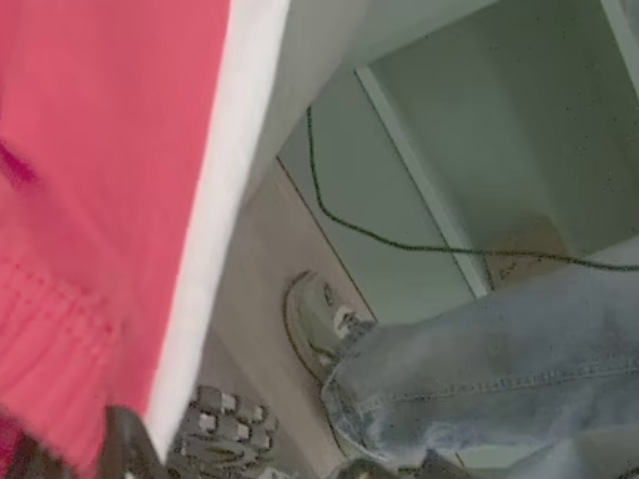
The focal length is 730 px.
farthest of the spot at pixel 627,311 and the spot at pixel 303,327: the spot at pixel 303,327
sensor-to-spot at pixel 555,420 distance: 78.2cm
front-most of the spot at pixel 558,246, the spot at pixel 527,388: the spot at pixel 527,388
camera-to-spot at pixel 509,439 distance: 80.4cm
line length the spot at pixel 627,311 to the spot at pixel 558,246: 29.5cm
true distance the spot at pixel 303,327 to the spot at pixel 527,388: 24.0cm
